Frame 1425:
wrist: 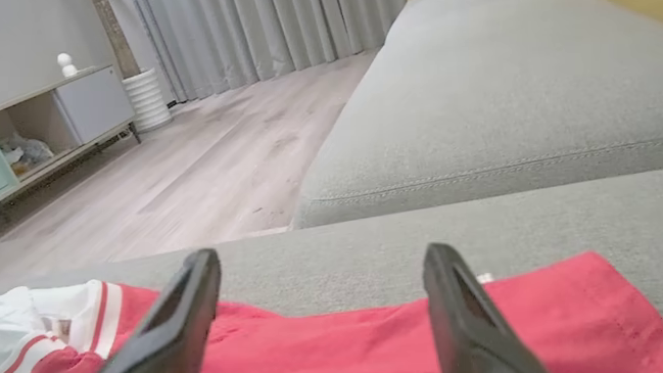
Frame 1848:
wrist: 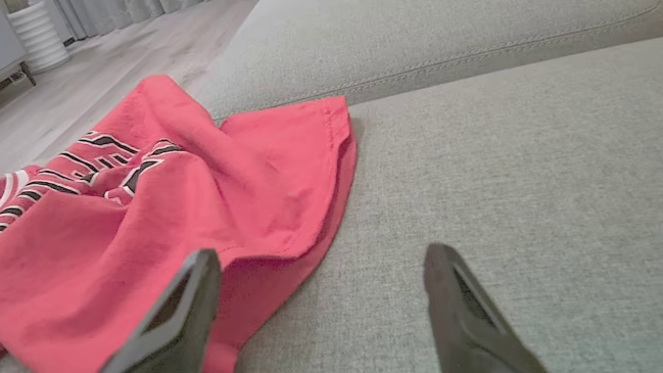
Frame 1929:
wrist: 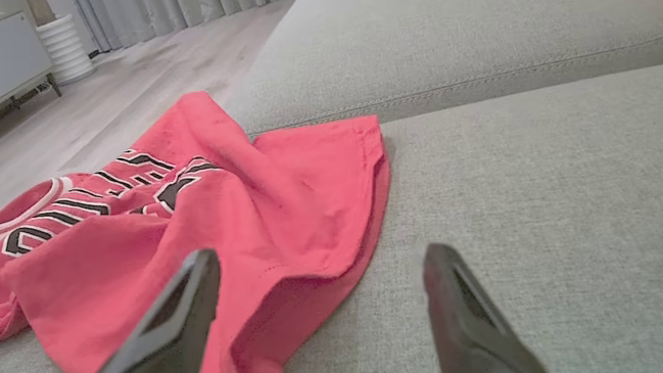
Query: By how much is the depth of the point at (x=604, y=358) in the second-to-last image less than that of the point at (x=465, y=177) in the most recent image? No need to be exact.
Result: 13 cm
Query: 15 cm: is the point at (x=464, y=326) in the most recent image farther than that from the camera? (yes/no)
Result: no
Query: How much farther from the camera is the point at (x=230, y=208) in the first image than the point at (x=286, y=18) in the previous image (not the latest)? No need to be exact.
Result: 89 cm
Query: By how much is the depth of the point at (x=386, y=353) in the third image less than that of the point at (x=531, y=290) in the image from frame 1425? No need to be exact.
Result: 5 cm
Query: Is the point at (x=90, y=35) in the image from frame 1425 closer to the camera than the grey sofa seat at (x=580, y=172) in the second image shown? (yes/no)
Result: no
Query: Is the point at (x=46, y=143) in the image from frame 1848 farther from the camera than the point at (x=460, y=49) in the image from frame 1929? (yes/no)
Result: yes
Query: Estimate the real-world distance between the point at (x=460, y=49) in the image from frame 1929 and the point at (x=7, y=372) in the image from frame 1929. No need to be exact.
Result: 50 cm
